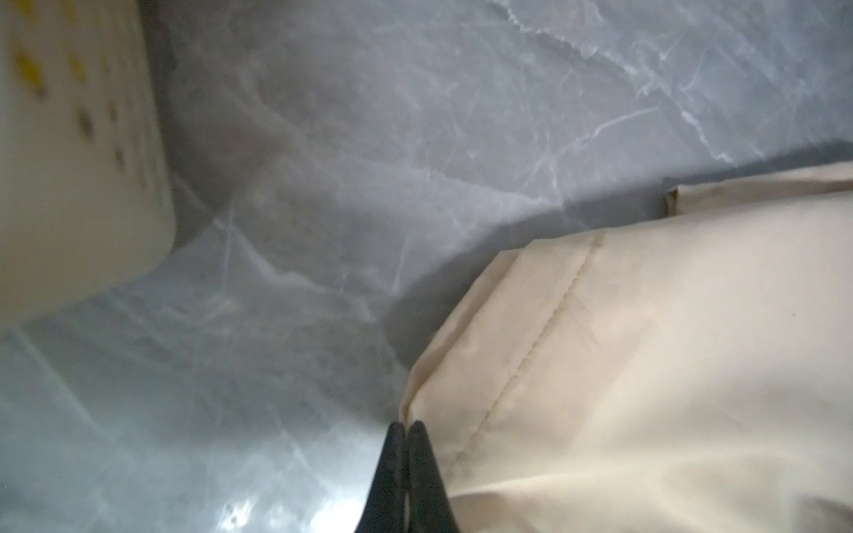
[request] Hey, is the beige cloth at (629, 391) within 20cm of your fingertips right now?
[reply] Yes
